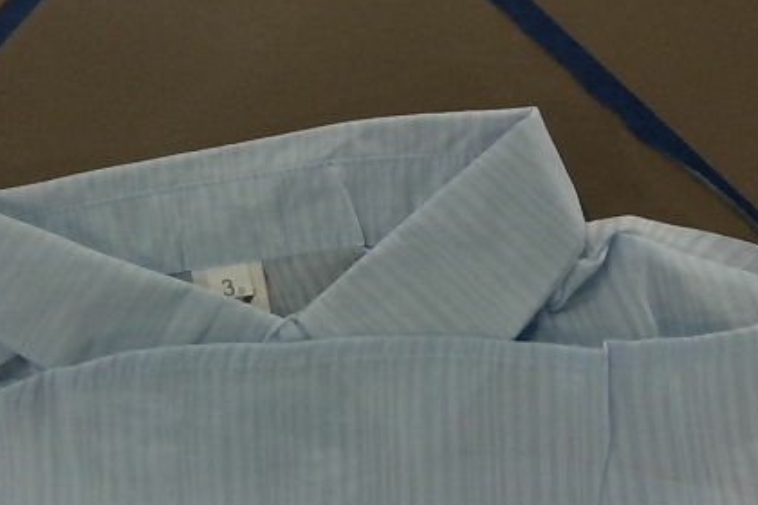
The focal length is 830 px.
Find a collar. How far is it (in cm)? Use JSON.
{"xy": [457, 201], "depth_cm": 27.7}
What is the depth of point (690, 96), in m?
0.27
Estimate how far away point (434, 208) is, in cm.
27.9
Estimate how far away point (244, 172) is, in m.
0.29
